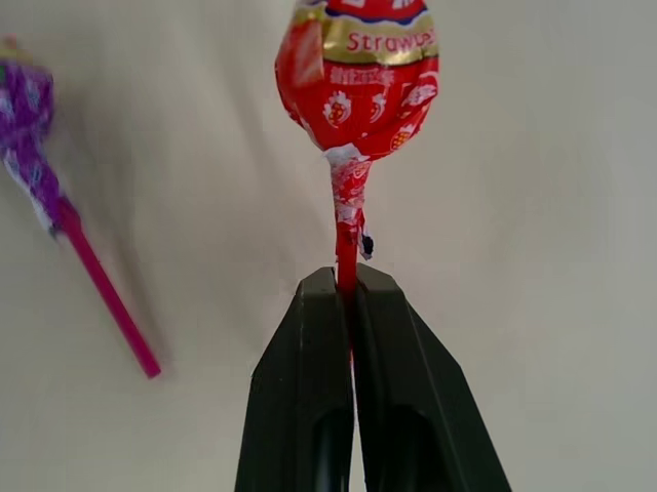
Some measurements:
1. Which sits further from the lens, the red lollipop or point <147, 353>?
point <147, 353>
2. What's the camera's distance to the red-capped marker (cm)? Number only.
Not in view
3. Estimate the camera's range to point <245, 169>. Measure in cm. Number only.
14.1
